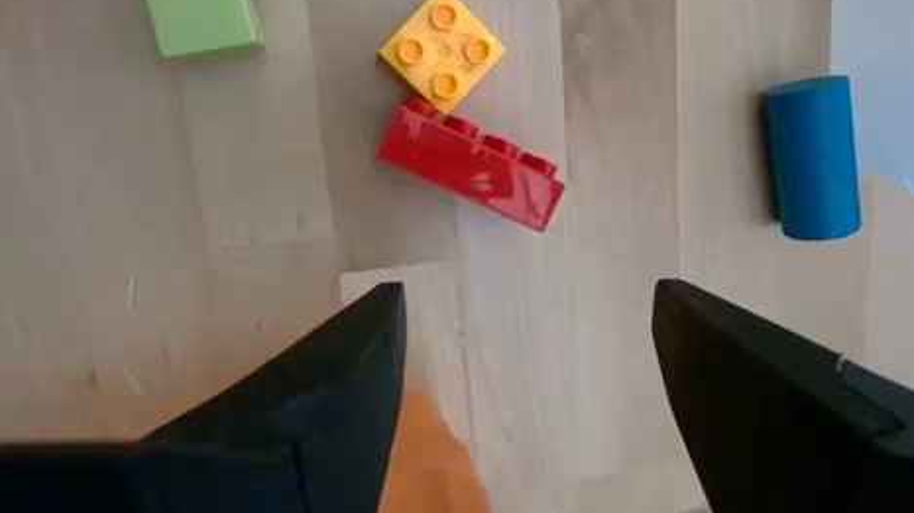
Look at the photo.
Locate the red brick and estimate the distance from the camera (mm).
(470,168), 218 mm
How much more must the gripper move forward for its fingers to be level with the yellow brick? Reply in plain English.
The axial distance from the jaws to the yellow brick is 130 mm.
